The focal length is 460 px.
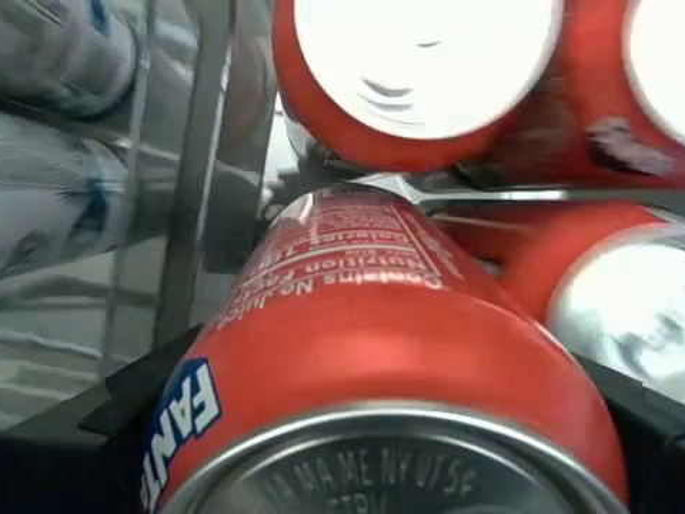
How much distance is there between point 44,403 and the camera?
226mm

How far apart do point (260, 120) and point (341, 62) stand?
129 millimetres

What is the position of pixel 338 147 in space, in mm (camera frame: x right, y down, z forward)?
(-1, -27, 116)

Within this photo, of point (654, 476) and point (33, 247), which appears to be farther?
point (33, 247)

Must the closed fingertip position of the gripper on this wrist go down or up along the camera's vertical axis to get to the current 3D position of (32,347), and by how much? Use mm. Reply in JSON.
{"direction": "down", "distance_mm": 27}

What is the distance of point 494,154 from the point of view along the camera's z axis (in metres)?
0.167

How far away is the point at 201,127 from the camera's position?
220mm

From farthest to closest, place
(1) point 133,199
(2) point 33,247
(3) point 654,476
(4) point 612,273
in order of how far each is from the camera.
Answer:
(1) point 133,199 → (2) point 33,247 → (4) point 612,273 → (3) point 654,476

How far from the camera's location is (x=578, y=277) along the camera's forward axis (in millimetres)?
115

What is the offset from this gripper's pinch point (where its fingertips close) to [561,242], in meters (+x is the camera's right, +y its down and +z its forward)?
(0.053, -0.023, 0.013)

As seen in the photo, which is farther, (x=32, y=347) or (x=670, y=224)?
(x=32, y=347)

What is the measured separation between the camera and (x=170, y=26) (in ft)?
0.700

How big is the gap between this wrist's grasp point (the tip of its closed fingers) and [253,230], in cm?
13.1

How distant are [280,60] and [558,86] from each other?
0.070 metres

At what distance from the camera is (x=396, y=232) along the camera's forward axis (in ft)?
0.294

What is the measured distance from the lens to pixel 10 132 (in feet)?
0.429

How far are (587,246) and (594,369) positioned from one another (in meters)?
0.044

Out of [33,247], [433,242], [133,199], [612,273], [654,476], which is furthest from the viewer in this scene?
[133,199]

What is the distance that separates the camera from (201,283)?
22.8 cm

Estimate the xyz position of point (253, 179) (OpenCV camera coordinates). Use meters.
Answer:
(-0.044, -0.038, 0.225)

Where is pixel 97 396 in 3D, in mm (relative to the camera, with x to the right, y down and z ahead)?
(-36, 21, 66)

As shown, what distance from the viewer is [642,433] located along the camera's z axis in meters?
0.065

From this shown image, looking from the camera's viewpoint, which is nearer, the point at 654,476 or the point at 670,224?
the point at 654,476

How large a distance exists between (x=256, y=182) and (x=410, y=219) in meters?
0.139

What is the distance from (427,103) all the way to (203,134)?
14.6cm

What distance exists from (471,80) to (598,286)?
2.27 inches

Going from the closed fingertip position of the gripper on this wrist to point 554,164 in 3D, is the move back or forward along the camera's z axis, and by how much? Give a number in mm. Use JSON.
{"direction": "forward", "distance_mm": 31}
